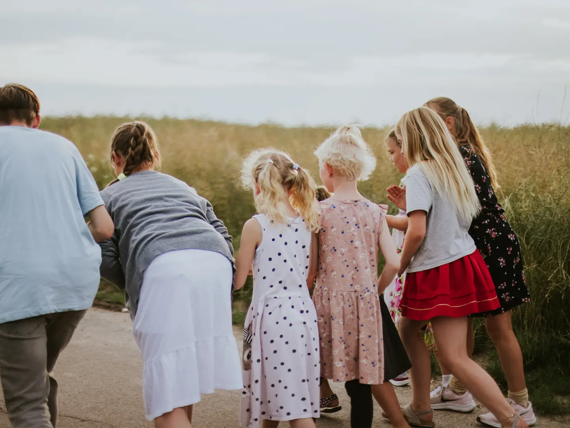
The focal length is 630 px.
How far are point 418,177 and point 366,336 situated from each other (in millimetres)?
958

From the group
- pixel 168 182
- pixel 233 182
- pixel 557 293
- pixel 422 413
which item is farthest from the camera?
pixel 233 182

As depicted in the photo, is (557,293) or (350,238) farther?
(557,293)

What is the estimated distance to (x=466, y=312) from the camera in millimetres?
3635

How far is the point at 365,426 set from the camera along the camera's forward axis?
11.4 feet

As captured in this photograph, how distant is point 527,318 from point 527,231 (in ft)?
2.53

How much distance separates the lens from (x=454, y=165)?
3.74 meters

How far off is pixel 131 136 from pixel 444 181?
1.77 meters

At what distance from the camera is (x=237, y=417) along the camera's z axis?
13.5 feet

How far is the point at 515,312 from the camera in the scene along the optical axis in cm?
527

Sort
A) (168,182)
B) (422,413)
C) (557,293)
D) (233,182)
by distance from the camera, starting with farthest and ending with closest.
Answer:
(233,182) > (557,293) > (422,413) > (168,182)

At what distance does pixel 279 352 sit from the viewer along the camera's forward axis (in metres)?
3.28

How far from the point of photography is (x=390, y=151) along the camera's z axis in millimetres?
4438

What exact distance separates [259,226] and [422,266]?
1.05 metres

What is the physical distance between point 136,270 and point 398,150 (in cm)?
214

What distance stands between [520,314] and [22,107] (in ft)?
13.5

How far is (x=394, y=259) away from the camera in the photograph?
3.55m

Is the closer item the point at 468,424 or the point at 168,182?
the point at 168,182

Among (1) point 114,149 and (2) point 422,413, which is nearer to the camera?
(1) point 114,149

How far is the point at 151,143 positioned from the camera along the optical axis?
3.32 m

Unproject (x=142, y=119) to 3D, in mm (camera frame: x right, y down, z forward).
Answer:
(-3905, -2601, 17300)

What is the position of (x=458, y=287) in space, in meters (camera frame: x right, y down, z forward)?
(1.00, 0.42, 3.67)

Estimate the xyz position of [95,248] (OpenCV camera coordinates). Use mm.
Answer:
(-884, 162, 2944)
